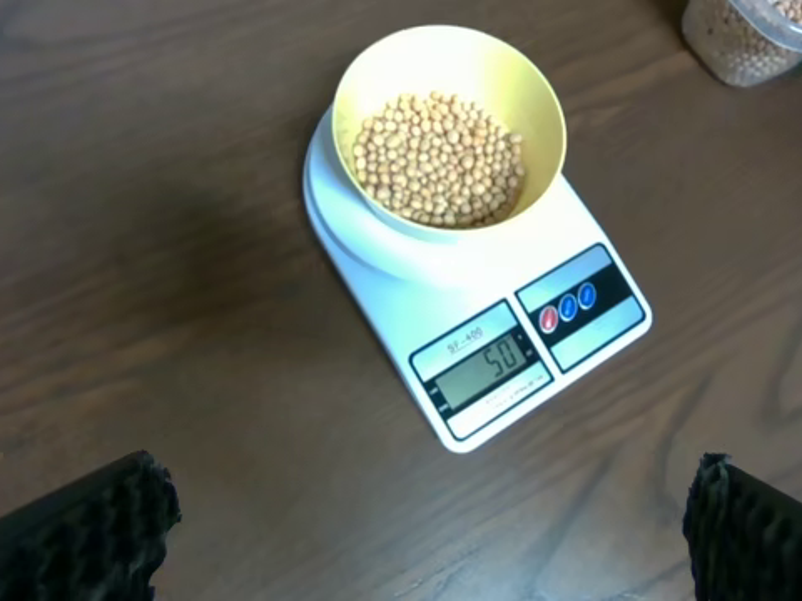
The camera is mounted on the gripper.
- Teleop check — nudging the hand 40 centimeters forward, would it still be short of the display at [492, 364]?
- no
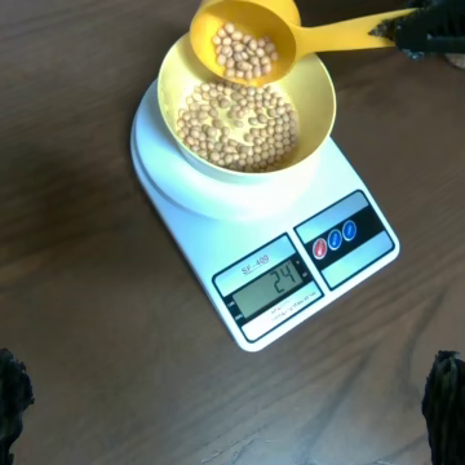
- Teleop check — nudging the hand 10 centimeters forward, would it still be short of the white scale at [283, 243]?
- yes
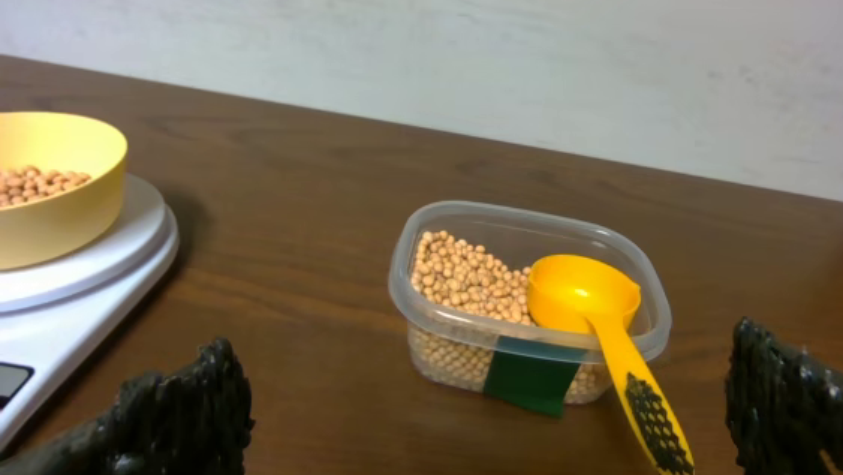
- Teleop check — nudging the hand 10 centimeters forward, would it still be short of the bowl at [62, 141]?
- yes
